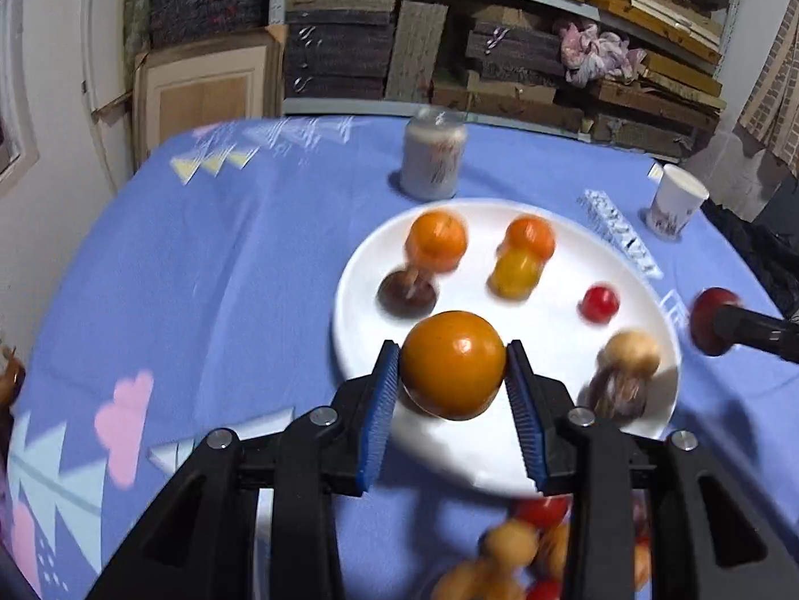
In the OpenGL convention, where the camera looks down the negative z axis, which object has the more negative z value, the yellow fruit located at 513,273 or the plum? -> the yellow fruit
In which direction, right or left, would the blue patterned cloth located at 227,259 travel across the frame if it were taken away from the middle? -> left
Moving straight at a fixed speed, which of the plum or the round orange fruit located at 452,365 would take the camera fewer seconds to touch? -> the round orange fruit
If a fog effect that thickens with distance were added to this image, which of the yellow fruit located at 513,273 or the round orange fruit located at 452,365 would look more washed out? -> the yellow fruit
An arrow drawn on the photo from the round orange fruit located at 452,365 to the small red fruit located at 599,303 points which way horizontally, right or left? -> right
If the image is given a quarter turn counterclockwise, would the yellow fruit located at 513,273 end up above or below the plum? -> below
